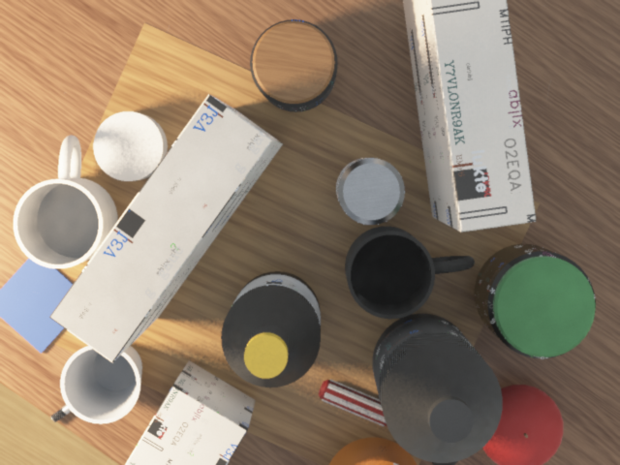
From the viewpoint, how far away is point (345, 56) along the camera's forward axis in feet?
4.588

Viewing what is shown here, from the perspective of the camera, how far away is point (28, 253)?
51.54 inches

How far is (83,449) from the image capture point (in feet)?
7.180

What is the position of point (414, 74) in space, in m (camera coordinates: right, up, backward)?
(0.090, 0.136, -1.381)

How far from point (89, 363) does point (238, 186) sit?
355 millimetres

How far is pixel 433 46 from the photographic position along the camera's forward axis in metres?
1.135

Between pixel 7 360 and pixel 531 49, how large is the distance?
534mm

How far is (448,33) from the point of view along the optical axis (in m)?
1.112

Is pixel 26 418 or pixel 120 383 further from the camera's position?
pixel 26 418

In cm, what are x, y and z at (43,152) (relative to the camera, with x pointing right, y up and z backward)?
(-23.3, 7.0, -140.4)

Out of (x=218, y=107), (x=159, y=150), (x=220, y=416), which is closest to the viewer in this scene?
(x=218, y=107)

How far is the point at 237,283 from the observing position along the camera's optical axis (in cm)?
140.7

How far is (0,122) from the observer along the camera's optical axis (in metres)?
1.403

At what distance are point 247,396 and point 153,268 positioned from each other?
1.082ft

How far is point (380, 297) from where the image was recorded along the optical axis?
1.403 metres

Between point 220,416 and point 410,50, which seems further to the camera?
point 410,50

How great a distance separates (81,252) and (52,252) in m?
0.026
